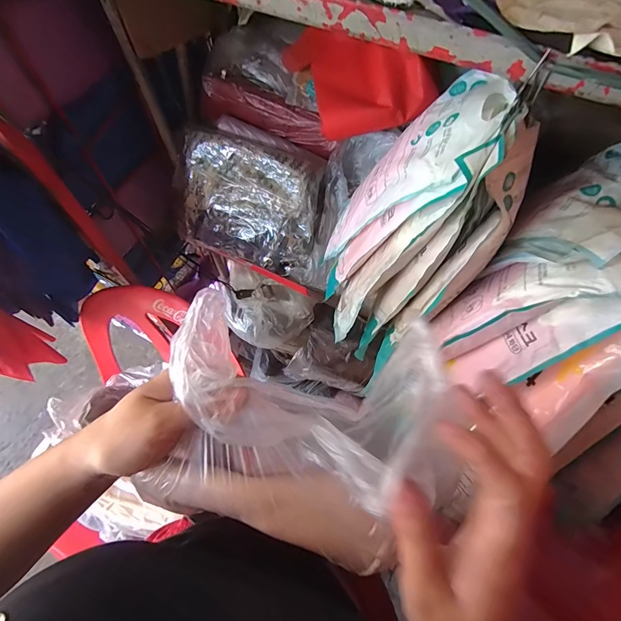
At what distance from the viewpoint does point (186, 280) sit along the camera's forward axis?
872mm

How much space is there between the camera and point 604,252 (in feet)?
0.690

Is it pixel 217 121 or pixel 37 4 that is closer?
pixel 37 4

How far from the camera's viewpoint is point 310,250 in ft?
1.703

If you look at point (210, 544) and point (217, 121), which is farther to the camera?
point (217, 121)

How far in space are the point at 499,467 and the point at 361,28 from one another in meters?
0.260

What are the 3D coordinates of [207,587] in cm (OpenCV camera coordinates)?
(-8.5, 23.0, 29.2)

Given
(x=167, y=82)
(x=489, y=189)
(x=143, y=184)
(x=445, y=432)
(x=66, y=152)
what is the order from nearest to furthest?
(x=445, y=432) → (x=489, y=189) → (x=66, y=152) → (x=167, y=82) → (x=143, y=184)

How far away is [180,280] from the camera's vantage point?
867mm

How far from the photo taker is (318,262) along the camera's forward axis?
52.7 centimetres

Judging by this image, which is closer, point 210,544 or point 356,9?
point 356,9

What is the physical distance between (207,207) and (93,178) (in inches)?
6.02

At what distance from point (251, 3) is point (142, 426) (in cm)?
28.4

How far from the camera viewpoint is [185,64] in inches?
19.42

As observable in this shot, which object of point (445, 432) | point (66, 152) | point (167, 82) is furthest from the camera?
point (167, 82)

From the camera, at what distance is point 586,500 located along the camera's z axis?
311 millimetres

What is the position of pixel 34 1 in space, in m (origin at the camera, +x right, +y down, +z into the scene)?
(-0.266, -0.298, 0.339)

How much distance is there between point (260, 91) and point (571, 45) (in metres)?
0.387

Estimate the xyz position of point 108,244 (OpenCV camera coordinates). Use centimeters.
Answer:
(-32.2, -10.6, 55.9)

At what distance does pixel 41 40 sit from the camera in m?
0.356

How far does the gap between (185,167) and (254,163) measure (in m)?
0.109

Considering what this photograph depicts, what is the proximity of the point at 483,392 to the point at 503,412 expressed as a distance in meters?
0.013

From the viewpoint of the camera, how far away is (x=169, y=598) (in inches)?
10.93
